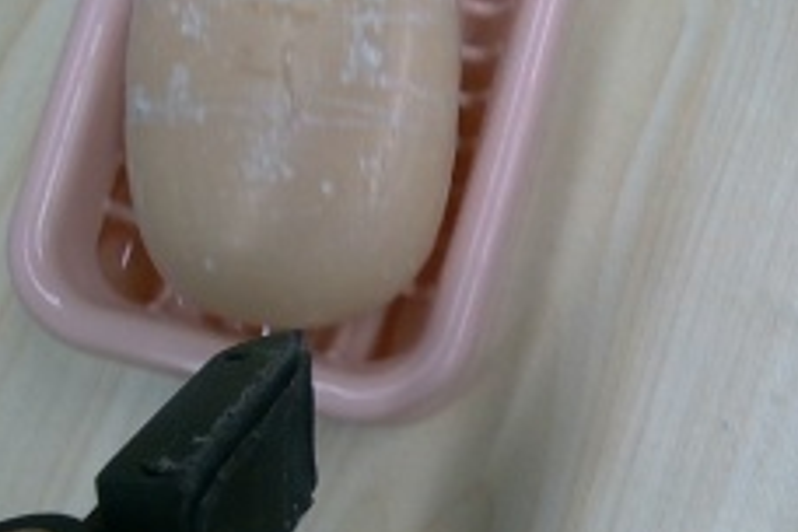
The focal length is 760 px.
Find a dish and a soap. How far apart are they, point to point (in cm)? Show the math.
Dish: pixel (414, 372), depth: about 13.0 cm
Soap: pixel (285, 106), depth: about 12.1 cm
Difference in the image plane: about 4.7 cm
Depth difference = 13.0 - 12.1 = 0.9 cm
Straight-line distance = sqrt(difference in the image plane^2 + depth difference^2) = sqrt(4.7^2 + 0.9^2) = 4.8 cm
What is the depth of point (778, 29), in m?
0.170
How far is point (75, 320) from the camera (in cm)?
13.0
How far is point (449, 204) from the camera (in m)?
0.140
